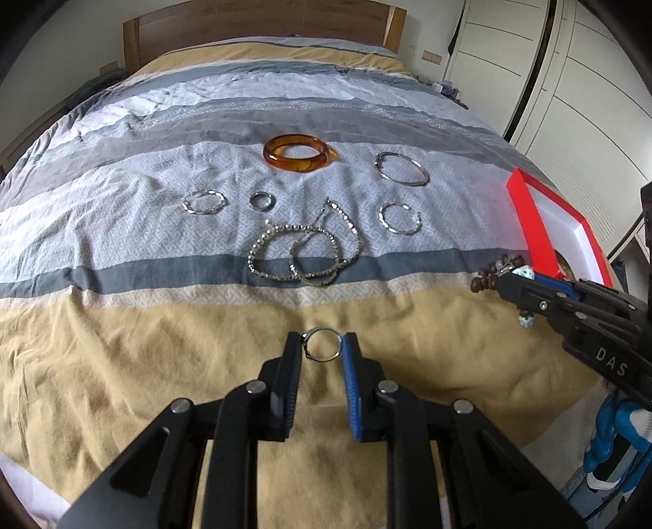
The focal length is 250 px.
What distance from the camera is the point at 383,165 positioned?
271 mm

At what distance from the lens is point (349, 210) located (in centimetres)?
21.5

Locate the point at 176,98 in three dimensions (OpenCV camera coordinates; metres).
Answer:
(-0.355, -0.426, 0.416)

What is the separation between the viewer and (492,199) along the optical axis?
0.269 metres

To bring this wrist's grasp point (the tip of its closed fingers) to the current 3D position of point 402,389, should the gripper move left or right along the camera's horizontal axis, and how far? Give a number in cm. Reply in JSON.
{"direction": "right", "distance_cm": 2.7}

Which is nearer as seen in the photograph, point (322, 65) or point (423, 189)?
point (423, 189)

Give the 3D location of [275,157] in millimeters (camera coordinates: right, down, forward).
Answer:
(-50, -125, 245)

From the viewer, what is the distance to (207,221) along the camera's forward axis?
18.5 centimetres

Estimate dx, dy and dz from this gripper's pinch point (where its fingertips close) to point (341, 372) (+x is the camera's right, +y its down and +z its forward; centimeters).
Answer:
(1.1, 2.1, 0.3)

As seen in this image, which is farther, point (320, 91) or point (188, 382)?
point (320, 91)

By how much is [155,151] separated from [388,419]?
366 millimetres

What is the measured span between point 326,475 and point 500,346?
0.154m

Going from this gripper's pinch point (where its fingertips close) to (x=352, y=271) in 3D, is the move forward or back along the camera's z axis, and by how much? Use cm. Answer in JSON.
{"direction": "forward", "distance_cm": 4.9}

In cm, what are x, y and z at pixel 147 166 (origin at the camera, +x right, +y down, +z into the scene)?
(-21.0, -12.8, 22.5)

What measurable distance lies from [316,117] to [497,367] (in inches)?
15.61

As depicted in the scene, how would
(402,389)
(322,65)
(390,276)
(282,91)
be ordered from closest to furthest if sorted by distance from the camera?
(402,389), (390,276), (282,91), (322,65)

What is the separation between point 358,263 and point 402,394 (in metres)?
0.123

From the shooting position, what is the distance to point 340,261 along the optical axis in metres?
0.184

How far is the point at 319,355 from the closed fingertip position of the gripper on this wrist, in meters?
0.016

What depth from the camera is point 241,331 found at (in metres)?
0.137

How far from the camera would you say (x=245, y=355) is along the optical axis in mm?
128

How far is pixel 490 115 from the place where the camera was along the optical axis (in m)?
1.113

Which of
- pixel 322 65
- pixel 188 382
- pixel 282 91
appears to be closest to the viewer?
pixel 188 382

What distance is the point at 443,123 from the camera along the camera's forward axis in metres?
0.459

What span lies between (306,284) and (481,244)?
18.1 centimetres

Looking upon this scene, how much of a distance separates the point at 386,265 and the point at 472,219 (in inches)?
5.35

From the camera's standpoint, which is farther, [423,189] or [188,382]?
[423,189]
